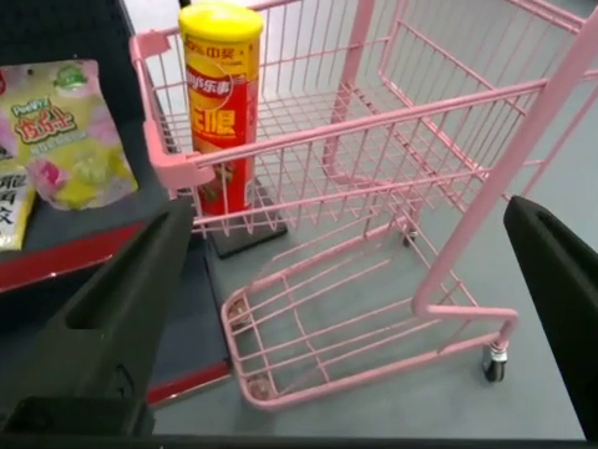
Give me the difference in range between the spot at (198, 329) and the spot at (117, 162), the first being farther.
Approximately 32.3 centimeters
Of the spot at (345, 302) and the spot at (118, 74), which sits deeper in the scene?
The spot at (345, 302)
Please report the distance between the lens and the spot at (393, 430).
Approximately 86.7 centimeters
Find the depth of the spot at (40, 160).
Approximately 58.1 centimeters
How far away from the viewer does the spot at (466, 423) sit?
Approximately 86.6 centimeters
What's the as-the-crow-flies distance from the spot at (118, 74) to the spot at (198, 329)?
Approximately 55.6 centimeters
